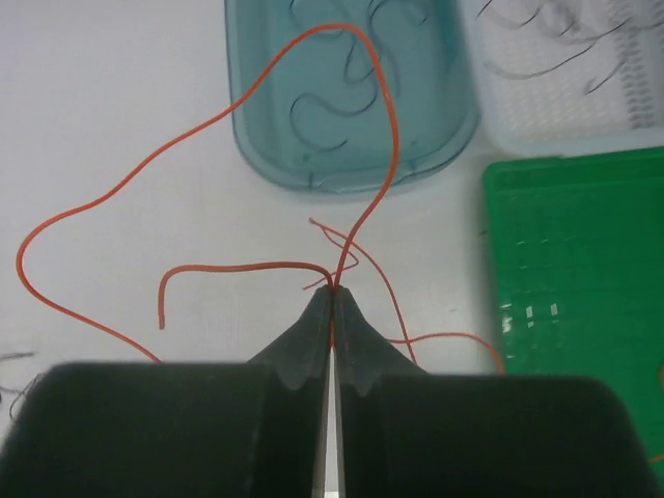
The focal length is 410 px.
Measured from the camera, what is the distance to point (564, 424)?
0.031 metres

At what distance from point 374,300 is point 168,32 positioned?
0.469 meters

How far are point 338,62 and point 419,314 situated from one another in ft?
1.078

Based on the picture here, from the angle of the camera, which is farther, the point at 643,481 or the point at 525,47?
the point at 525,47

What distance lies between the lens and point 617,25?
1.569ft

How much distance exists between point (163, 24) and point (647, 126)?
24.92 inches

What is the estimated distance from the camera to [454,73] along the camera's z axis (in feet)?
1.438

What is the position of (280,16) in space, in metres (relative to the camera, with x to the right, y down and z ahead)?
(-0.071, -0.311, 0.529)

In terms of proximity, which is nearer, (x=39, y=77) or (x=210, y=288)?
(x=210, y=288)

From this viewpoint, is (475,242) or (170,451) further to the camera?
(475,242)

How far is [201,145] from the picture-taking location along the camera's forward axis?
0.523 metres

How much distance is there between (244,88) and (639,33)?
46.0 cm

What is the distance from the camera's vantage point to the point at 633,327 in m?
0.422

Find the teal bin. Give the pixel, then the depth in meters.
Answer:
(273,125), 0.492 meters

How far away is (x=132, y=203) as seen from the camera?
519mm

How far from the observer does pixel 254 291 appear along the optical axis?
0.481 meters

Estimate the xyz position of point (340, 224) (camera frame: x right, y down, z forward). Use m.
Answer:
(0.007, -0.033, 0.483)

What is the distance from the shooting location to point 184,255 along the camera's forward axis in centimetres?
50.0
